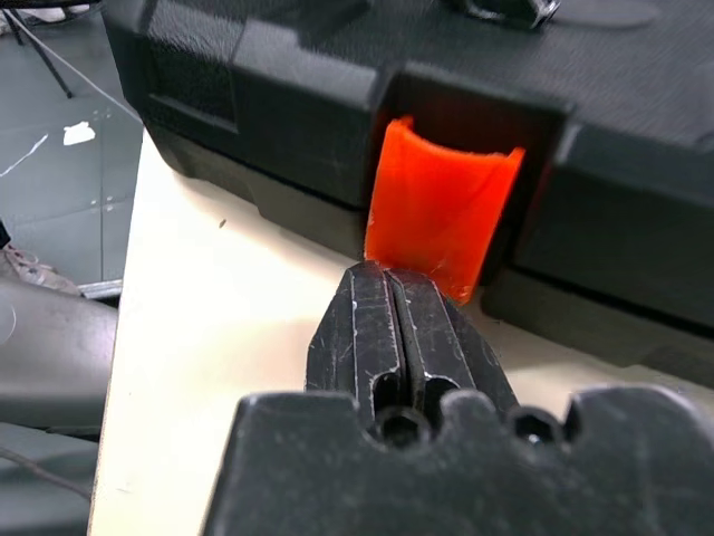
How far into the scene is the latch at (x=442, y=212), counting from the camera, in mm? Answer: 87
Need depth of the spot at (x=314, y=388) from the camera. In mm, please. Answer: 61
What depth does the camera see the spot at (x=196, y=155) at, in mm? Answer: 133
Please tell me the depth of the spot at (x=252, y=229) as seen from the camera. In mm, please. Answer: 147
how far away is the spot at (x=561, y=128) from the latch at (x=442, y=212)
In mm, please. Answer: 25
Can you measure the spot at (x=482, y=345) to the spot at (x=314, y=388), in mm? Answer: 28
Find the real distance, not the image one, between the spot at (x=196, y=155) and the spot at (x=562, y=299). In mm, please. Answer: 108
In three-dimensional space, how far apart are the spot at (x=252, y=229) and the spot at (x=154, y=489), in mm? Answer: 80
